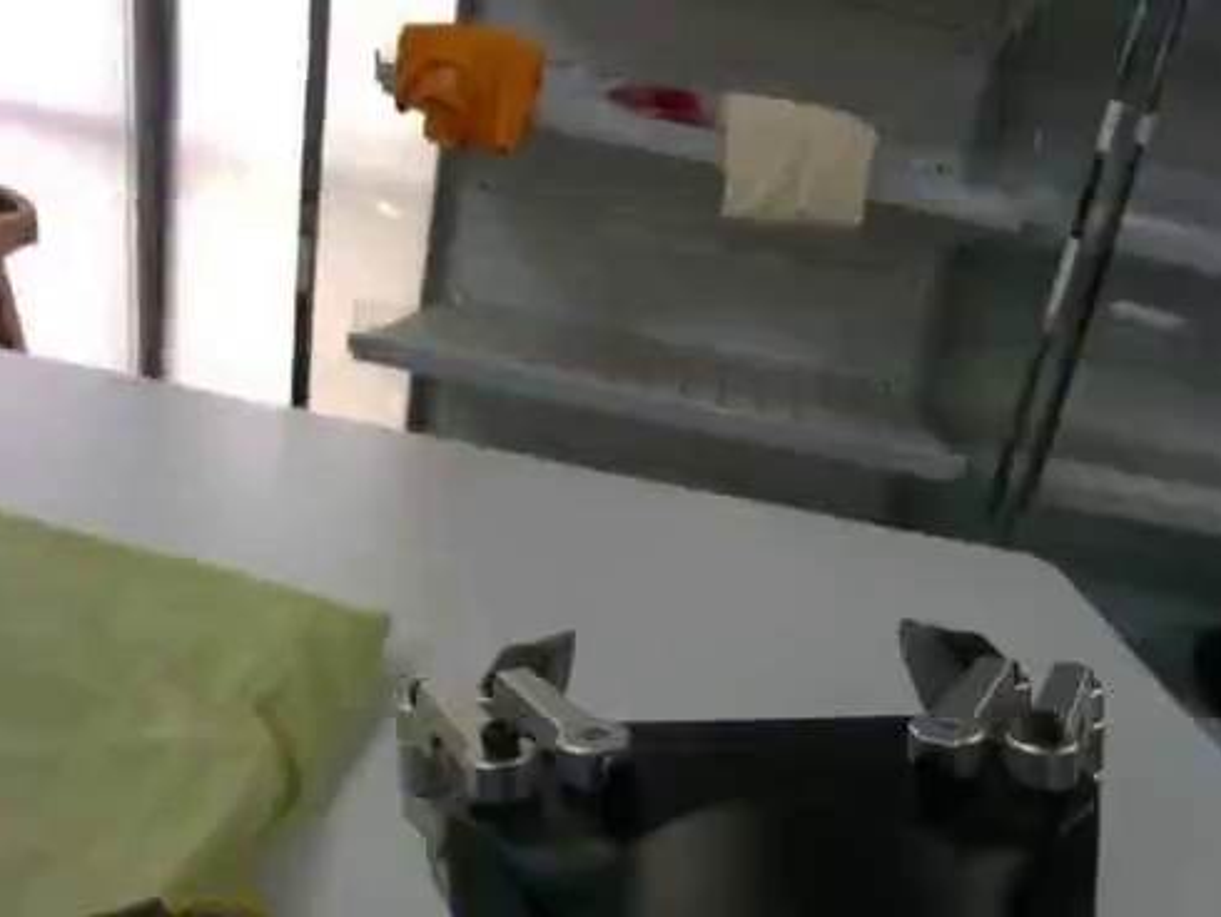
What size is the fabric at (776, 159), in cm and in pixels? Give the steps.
True size ≈ 18.9 cm
Opposite edges: (724, 155), (868, 166)
Size in the image = √((868 − 724)² + (166 − 155)²) = 144 px
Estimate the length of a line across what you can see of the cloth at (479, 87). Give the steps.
True size ≈ 18.7 cm
Opposite edges: (393, 78), (537, 94)
Size in the image = √((537 − 393)² + (94 − 78)²) = 145 px
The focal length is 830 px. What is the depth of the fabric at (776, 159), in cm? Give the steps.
Distance = focal length × true size ÷ size in the image = 830 × 18.9 ÷ 144 = 108.9 cm
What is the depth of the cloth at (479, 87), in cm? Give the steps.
Distance = focal length × true size ÷ size in the image = 830 × 18.7 ÷ 145 = 107.0 cm
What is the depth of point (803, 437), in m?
1.186
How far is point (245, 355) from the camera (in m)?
1.777
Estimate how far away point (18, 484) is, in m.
0.440
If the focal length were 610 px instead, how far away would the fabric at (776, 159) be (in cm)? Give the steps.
Distance = focal length × true size ÷ size in the image = 610 × 18.9 ÷ 144 = 80.1 cm
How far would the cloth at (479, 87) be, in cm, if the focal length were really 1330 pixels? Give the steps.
Distance = focal length × true size ÷ size in the image = 1330 × 18.7 ÷ 145 = 171.5 cm
